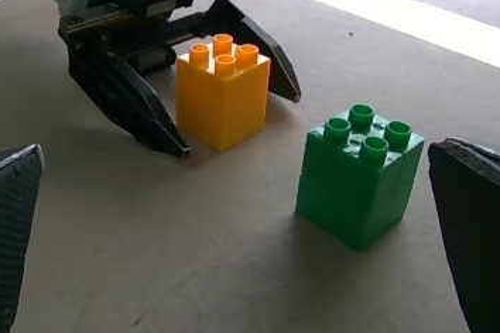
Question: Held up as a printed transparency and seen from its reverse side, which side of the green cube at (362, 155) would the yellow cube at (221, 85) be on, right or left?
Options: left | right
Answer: right

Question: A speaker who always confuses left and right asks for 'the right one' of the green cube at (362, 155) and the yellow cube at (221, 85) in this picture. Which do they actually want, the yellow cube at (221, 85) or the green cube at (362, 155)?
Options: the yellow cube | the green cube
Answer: the yellow cube

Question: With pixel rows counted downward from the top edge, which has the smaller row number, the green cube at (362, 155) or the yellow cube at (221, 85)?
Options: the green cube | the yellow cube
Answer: the yellow cube

